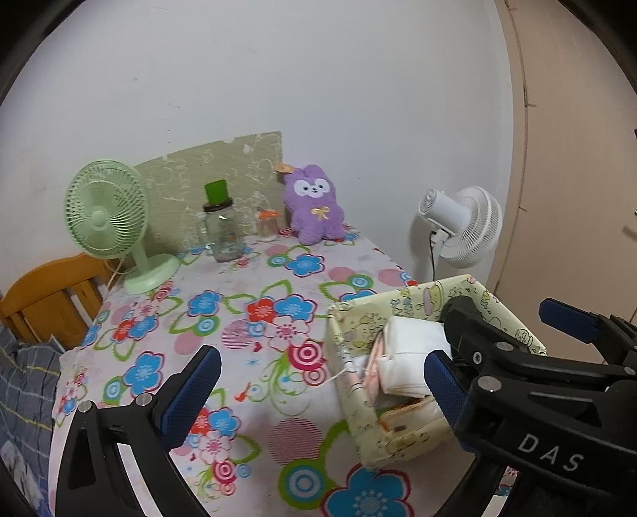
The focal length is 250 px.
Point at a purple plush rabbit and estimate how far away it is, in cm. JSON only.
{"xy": [315, 203], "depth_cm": 57.2}
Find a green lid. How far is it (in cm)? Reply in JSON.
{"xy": [216, 192], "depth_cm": 47.9}
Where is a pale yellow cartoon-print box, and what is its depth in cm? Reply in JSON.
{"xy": [354, 402], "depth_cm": 16.6}
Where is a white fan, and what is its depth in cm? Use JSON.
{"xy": [466, 227], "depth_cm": 66.1}
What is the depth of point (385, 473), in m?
0.18
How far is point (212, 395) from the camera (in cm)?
26.1
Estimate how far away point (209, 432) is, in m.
0.22
